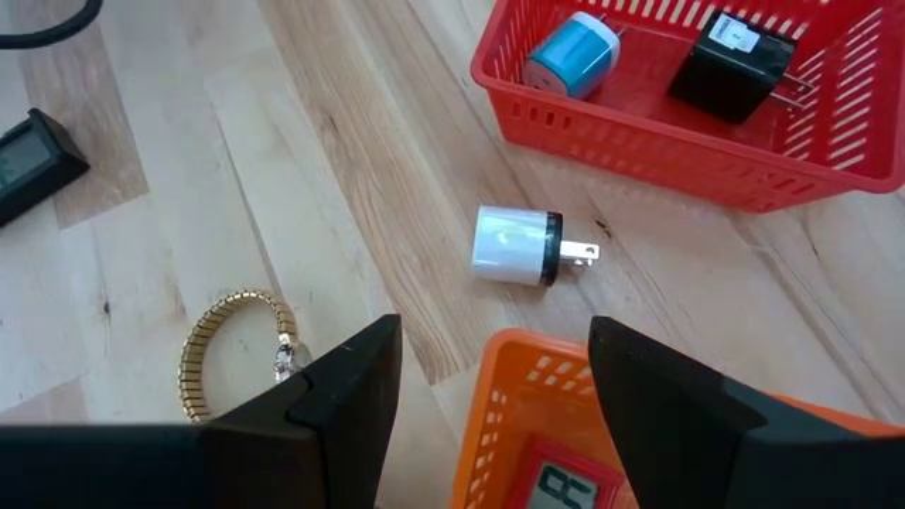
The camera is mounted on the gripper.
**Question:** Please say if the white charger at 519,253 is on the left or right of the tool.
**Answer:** Right.

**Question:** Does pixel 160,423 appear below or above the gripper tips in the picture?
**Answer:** Below.

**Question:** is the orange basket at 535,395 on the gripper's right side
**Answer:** Yes.

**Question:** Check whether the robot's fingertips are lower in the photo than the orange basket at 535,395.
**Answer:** No.

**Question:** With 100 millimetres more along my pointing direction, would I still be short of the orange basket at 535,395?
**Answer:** No.

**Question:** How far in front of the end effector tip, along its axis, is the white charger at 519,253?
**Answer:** 73 millimetres.

